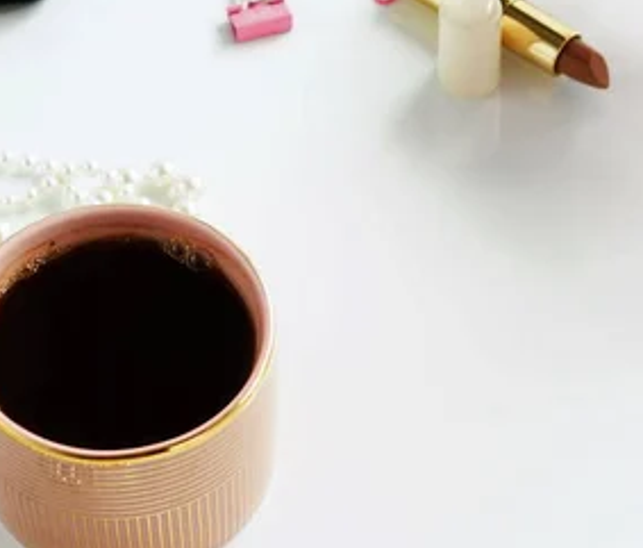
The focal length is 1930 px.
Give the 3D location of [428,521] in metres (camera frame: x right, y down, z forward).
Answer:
(0.04, 0.09, 0.69)

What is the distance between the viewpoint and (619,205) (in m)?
0.78

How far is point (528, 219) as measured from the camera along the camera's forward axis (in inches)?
30.6

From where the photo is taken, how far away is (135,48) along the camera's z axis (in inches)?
32.9

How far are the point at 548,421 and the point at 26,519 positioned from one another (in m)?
0.19

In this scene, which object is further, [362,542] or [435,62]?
[435,62]

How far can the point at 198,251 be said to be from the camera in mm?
659

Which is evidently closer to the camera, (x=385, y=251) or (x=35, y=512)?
(x=35, y=512)

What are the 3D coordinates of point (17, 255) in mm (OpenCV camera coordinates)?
(-101, -6, 651)

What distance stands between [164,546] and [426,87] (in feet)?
0.83

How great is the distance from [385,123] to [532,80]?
0.07 m

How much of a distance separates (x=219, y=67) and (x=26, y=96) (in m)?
0.08

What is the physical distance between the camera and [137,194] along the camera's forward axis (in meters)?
0.79

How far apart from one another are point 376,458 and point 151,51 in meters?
0.22

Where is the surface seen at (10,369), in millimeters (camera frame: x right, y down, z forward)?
(-102, 31, 644)

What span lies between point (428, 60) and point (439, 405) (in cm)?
18

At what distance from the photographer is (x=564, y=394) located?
0.73m

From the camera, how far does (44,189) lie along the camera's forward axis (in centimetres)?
79

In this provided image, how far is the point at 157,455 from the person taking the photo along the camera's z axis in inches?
24.1

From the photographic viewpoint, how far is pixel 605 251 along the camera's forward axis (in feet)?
2.52

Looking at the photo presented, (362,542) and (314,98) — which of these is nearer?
(362,542)
